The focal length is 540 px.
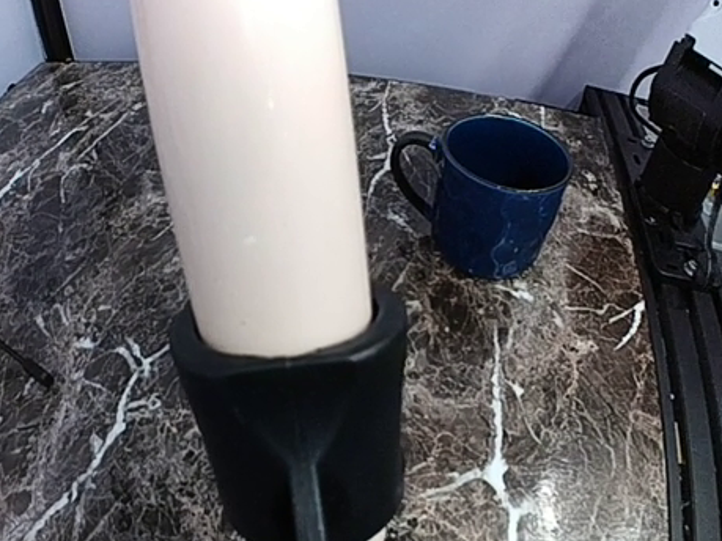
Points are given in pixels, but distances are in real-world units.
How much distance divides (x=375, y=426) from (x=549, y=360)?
27.6 cm

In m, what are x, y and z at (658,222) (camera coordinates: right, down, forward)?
(0.254, -0.042, 0.413)

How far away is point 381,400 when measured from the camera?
8.3 cm

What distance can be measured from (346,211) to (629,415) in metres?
0.300

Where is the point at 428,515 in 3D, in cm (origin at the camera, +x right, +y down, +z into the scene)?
(3.7, 12.7, 26.2)

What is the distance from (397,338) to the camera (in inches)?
3.29

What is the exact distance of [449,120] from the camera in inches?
20.34

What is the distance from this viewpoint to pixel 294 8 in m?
0.066

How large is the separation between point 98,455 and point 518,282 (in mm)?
297

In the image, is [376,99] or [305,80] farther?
[376,99]

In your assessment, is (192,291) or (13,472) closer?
(192,291)

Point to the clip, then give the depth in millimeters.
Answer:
[293, 411], 77 millimeters

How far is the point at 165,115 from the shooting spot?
0.071 metres

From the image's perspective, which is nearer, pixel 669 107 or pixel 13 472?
pixel 13 472

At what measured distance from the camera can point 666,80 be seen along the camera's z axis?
0.355 meters

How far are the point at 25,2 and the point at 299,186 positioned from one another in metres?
0.760

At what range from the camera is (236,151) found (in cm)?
7.0

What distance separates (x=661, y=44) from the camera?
1.778 ft
